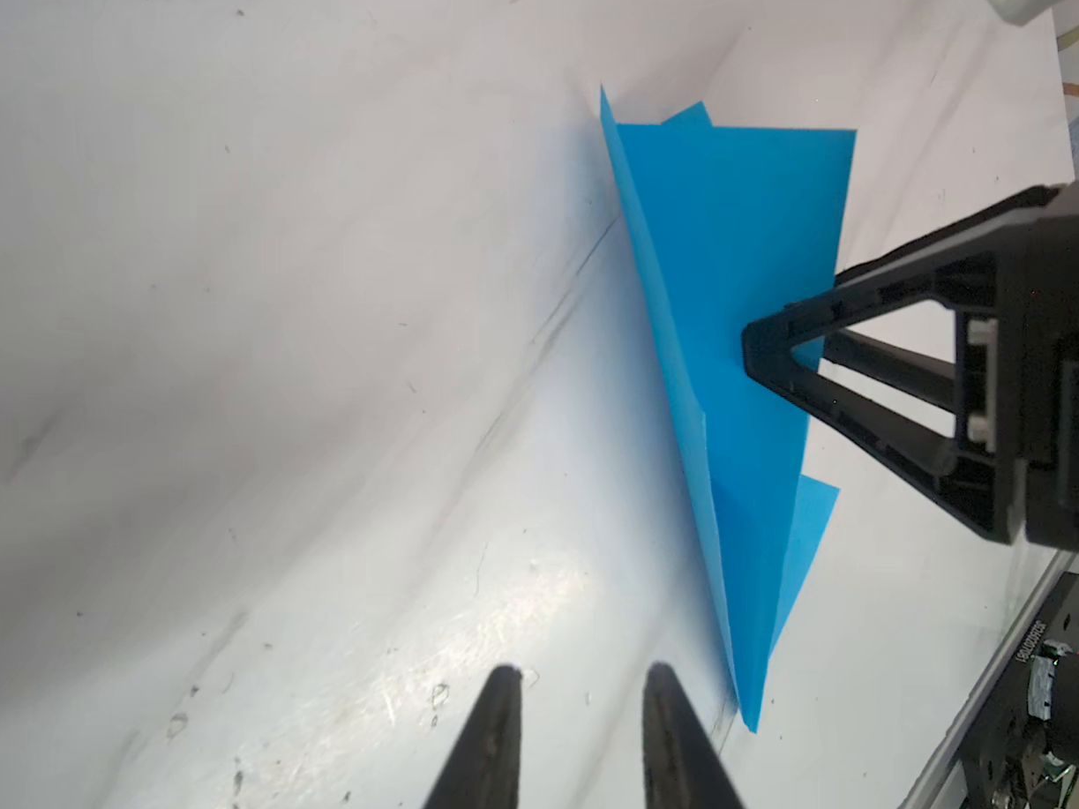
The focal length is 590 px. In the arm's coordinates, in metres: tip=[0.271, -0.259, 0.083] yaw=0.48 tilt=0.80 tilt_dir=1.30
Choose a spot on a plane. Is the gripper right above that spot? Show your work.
Plane: pixel (745, 263)
Spot straight below the gripper: (413, 597)
Offset right in the image: about 0.087 m
Offset up in the image: about 0.088 m
Image right, in the arm's axes = (cos(yaw), sin(yaw)) = (cos(0.48), sin(0.48)) = (0.887, 0.462)
Image up, in the arm's axes = (-sin(yaw), cos(yaw)) = (-0.462, 0.887)
Move = offset right * image right + offset up * image up = 0.087 * (0.887, 0.462) + 0.088 * (-0.462, 0.887) = (0.037, 0.118) m
Target = tip + move = (0.271, -0.259) + (0.037, 0.118) = (0.308, -0.141) m
Distance to move = sqrt(0.037^2 + 0.118^2) = 0.124 m
Lined up (within 0.02 m)? 0.124 >= 0.02, so no
